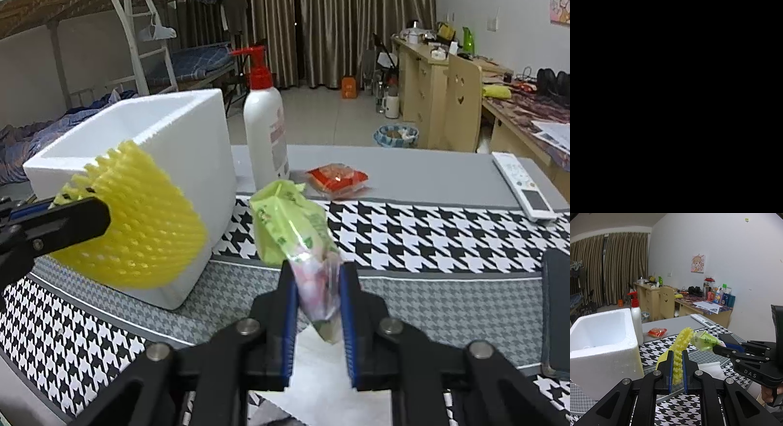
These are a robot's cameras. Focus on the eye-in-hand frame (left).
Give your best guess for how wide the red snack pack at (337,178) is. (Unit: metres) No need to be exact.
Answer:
0.07 metres
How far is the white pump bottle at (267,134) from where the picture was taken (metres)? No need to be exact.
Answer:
0.35 metres
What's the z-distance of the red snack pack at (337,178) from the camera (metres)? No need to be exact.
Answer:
0.40 metres
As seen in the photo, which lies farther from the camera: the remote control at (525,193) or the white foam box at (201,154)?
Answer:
the remote control
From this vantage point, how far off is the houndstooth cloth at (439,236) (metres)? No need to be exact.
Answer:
0.33 metres
